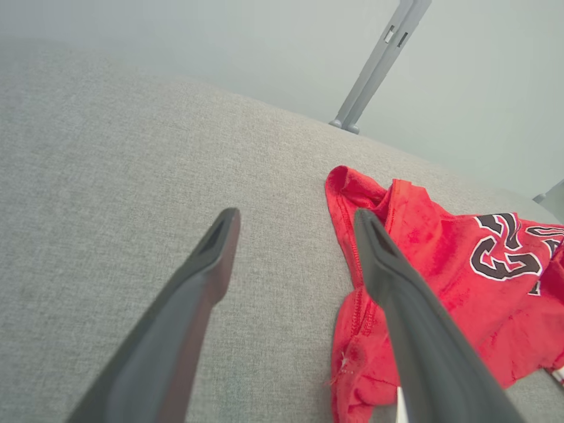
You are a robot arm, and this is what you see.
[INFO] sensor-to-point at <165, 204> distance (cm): 21.6
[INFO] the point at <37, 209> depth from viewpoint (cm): 18.0
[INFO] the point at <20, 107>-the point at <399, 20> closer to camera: point at <20, 107>
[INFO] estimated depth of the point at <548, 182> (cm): 100.3
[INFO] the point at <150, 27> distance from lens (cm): 57.4
